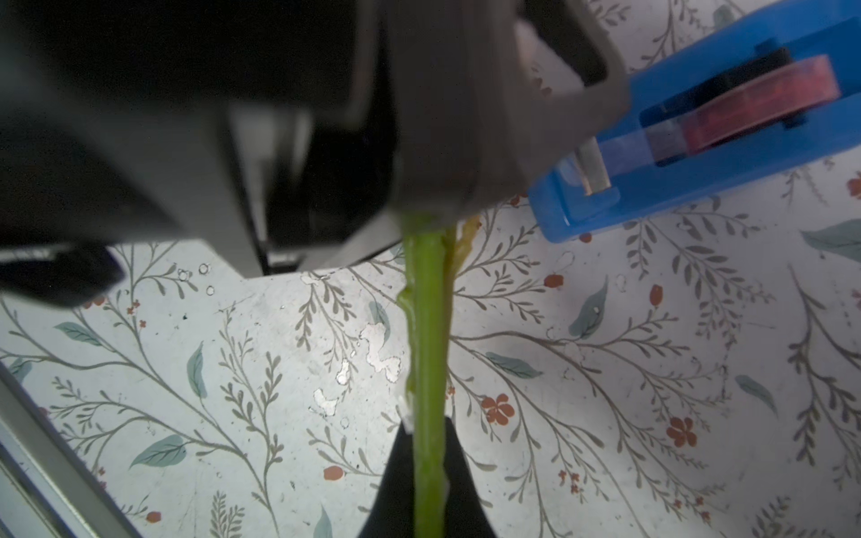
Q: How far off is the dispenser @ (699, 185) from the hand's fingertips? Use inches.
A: Around 5.1 inches, I'd say.
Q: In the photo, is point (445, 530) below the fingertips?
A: Yes.
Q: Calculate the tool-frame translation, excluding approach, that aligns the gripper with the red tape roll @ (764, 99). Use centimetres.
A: It's 10.9 centimetres to the right and 8.9 centimetres up.
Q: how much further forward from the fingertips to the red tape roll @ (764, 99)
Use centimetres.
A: Roughly 4.8 centimetres.
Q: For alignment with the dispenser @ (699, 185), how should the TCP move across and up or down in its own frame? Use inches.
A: The in-plane displacement from the gripper axis to the dispenser @ (699, 185) amounts to 4.0 inches to the right and 2.4 inches up.
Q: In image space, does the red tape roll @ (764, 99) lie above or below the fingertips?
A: In the 2D image, the red tape roll @ (764, 99) is above the fingertips.
